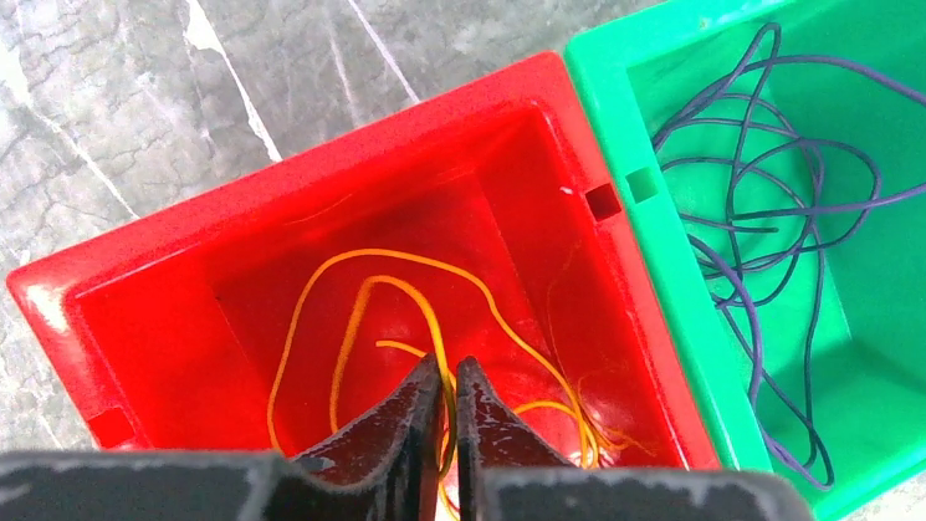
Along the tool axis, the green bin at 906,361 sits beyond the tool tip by 3.2 centimeters.
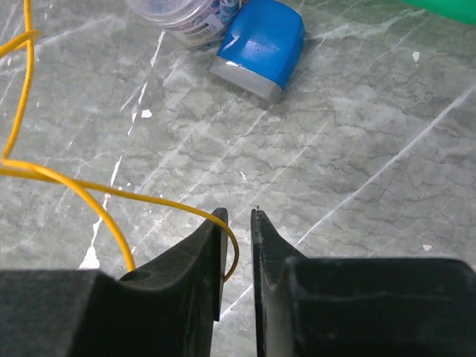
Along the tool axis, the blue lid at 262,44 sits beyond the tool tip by 9.4 centimeters.
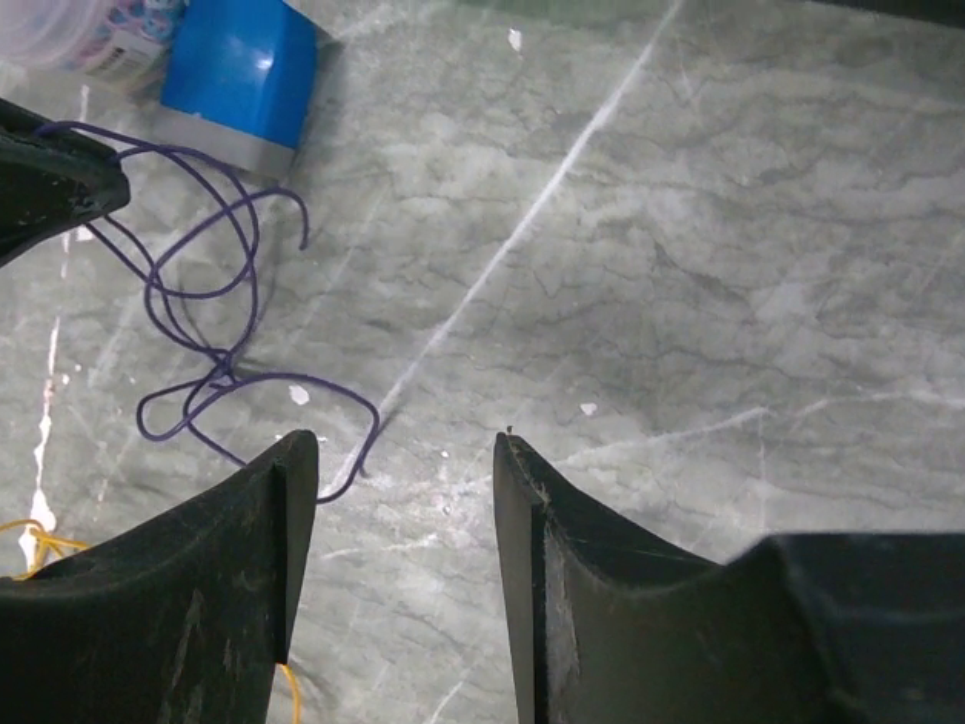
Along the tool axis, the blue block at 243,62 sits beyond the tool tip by 11.6 centimeters.
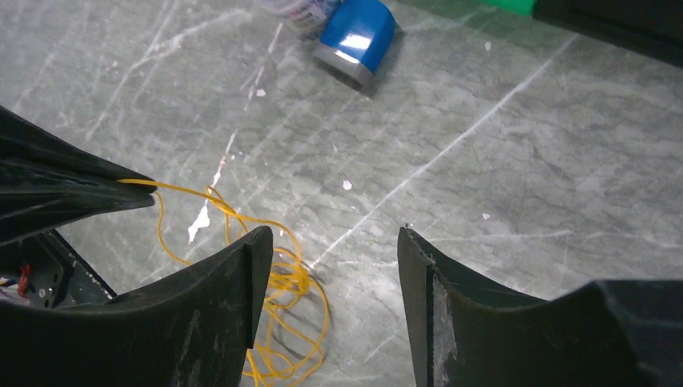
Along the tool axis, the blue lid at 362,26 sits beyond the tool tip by 15.4 centimeters.
